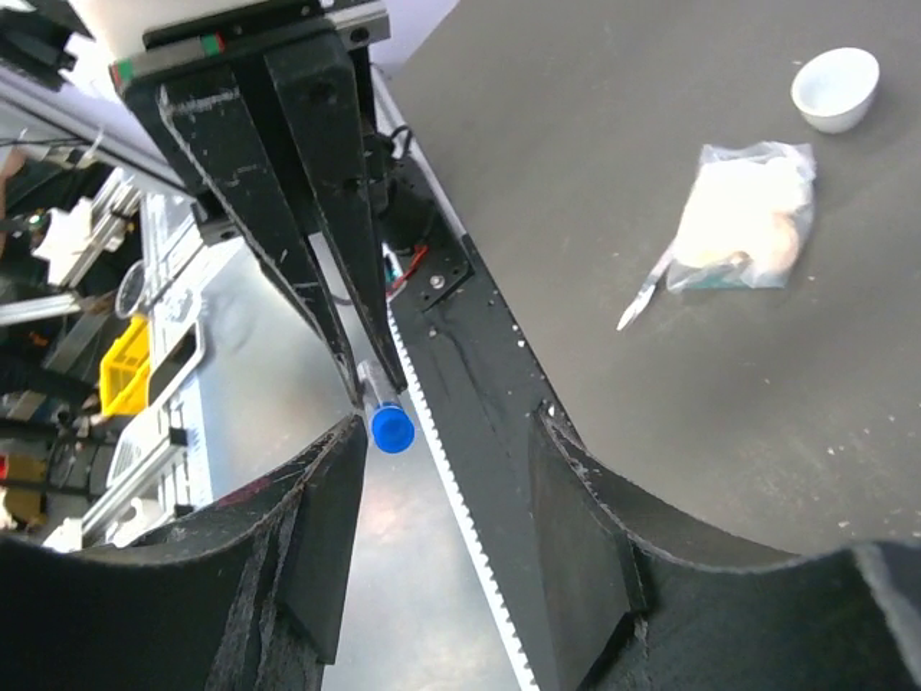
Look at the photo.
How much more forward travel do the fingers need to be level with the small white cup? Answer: approximately 0.275 meters
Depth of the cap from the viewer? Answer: approximately 0.174 meters
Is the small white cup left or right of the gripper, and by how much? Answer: right by 0.243 meters
